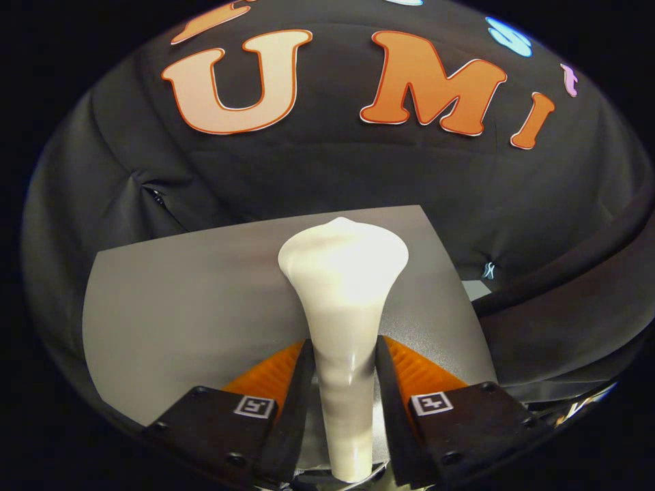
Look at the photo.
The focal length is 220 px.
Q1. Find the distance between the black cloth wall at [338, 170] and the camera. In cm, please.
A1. 57.5cm

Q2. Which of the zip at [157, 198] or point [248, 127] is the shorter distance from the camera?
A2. Point [248, 127]

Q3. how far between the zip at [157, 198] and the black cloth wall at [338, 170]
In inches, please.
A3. 24.7in

